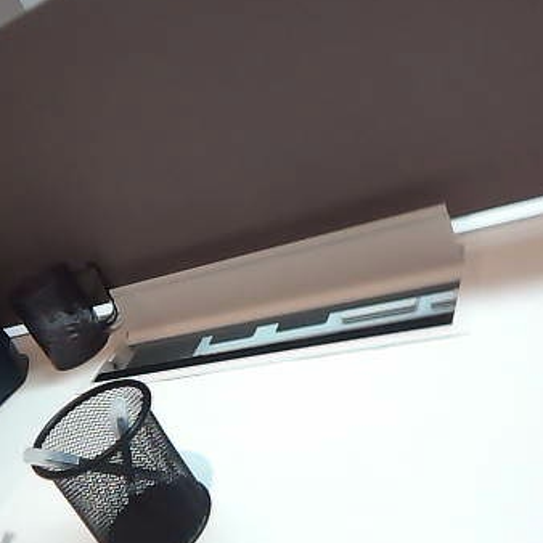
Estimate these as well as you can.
Using the pen container seen at (x=129, y=485) as the baseline, is the dark mug closer to the camera or farther from it? Format: JSON
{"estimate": "farther"}
Is the dark mug narrower than 20 centimeters or not? Format: JSON
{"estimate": true}
To be horizontally centred in the wrist-camera photo, does the pen container seen at (x=129, y=485) need to move right or left? Format: JSON
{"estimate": "right"}
As the frame is displayed, does the pen container seen at (x=129, y=485) sit down or up from the dark mug? Format: JSON
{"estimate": "down"}
